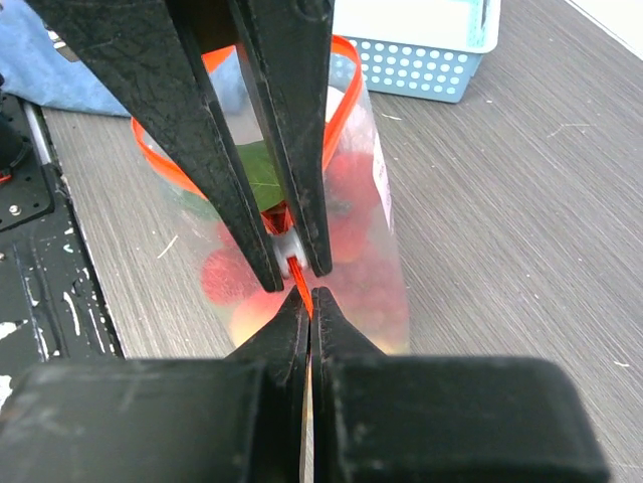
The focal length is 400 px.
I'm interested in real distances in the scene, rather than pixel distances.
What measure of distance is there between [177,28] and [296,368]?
6.6 cm

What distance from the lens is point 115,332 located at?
38.0cm

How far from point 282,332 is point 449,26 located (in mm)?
570

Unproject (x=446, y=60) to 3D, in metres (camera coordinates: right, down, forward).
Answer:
(0.140, -0.199, 0.421)

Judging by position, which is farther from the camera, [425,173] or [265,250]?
[425,173]

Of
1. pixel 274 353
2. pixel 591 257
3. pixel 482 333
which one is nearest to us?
pixel 274 353

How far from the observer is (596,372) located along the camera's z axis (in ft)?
1.15

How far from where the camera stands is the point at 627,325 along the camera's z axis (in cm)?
36.5

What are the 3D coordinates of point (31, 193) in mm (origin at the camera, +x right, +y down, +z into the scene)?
(-318, -58, 436)

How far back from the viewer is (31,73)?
48.6 centimetres

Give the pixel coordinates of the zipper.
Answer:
(357, 86)

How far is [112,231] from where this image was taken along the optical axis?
0.42 metres

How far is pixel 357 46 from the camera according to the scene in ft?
1.42

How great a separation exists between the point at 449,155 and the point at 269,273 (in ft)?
1.28

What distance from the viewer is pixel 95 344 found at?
1.226 ft

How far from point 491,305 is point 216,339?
0.868ft

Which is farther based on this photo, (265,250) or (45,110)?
(45,110)

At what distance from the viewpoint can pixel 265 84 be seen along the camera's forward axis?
8.2 cm
